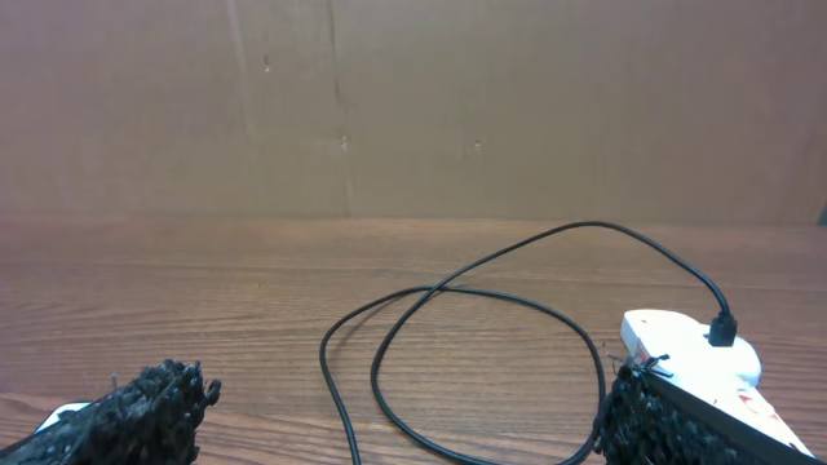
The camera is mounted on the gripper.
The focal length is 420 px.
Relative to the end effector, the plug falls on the right.
